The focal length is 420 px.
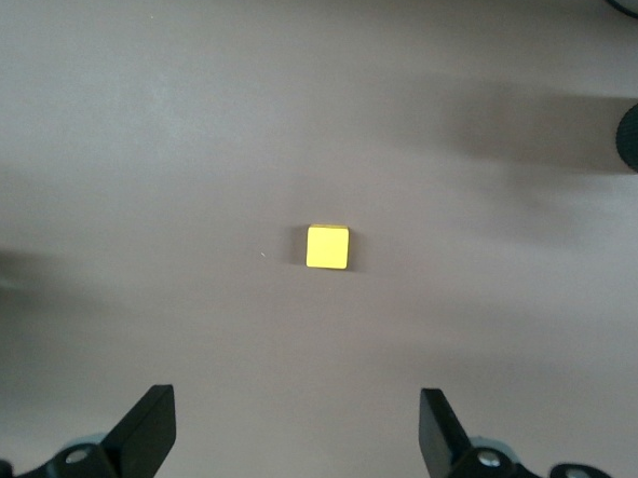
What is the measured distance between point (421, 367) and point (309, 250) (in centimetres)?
23.6

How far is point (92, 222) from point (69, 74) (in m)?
0.196

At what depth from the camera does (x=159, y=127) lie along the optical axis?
55.8 cm

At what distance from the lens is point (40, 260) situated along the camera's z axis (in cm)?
58.8

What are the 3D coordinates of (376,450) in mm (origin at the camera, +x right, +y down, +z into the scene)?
(83, 308, 597)

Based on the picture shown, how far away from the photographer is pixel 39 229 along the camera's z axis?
1.911 ft

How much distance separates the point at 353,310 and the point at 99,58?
473mm

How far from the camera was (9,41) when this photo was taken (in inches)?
21.84

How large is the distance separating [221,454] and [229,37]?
0.582 meters

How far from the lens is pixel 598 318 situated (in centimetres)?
56.0

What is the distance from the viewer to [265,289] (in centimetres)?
57.7

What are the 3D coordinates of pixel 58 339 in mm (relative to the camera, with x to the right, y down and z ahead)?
(-373, 144, 600)

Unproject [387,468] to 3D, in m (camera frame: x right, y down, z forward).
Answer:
(0.100, 0.337, 0.600)

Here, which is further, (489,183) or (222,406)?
(222,406)

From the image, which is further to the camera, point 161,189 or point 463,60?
point 161,189

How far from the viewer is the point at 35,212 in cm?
58.0

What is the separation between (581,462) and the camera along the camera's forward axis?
58.4cm

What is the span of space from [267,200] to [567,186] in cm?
39.8

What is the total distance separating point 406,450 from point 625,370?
0.328 meters

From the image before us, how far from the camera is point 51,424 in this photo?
0.616 meters

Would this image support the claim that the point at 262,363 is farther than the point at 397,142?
Yes
